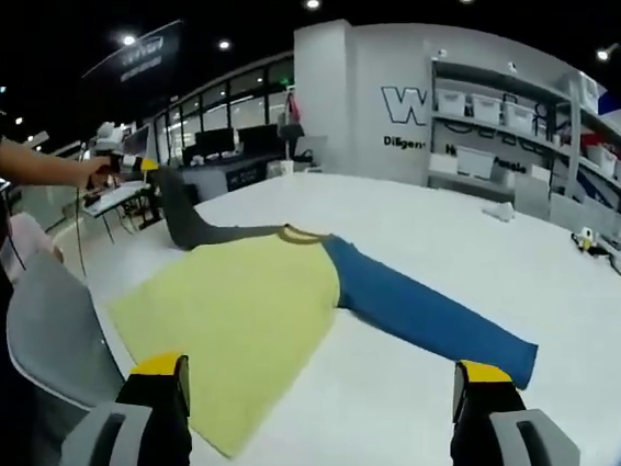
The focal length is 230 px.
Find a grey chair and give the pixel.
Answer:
(47,332)

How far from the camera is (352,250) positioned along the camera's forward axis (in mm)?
449

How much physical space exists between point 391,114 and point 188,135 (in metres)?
4.801

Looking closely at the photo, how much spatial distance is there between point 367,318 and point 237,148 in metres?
4.188

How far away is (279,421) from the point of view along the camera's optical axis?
0.162 metres

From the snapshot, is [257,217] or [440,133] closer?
[257,217]

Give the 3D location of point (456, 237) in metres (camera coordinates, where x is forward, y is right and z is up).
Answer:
(0.507, 0.370, -0.003)

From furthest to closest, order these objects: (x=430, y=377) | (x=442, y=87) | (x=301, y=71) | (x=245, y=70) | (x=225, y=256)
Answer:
(x=245, y=70)
(x=301, y=71)
(x=442, y=87)
(x=225, y=256)
(x=430, y=377)

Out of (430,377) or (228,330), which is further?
(228,330)

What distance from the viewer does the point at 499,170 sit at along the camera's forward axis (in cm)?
181.8

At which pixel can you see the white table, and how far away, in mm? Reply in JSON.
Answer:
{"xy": [481, 245], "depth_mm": 468}

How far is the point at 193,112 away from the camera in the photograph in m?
4.495

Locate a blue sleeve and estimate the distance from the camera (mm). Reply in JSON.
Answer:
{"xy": [426, 316], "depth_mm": 279}

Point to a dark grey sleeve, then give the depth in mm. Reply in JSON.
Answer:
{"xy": [184, 217], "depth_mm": 508}

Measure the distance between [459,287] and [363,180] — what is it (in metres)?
0.846

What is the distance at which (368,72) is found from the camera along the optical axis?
2247 mm

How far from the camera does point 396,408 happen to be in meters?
0.166

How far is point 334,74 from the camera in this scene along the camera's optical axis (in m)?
2.228

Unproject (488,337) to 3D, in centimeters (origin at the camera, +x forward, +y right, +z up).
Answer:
(22.3, 24.2, -13.5)

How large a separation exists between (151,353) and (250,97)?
4.449 metres

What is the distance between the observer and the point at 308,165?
2299 millimetres
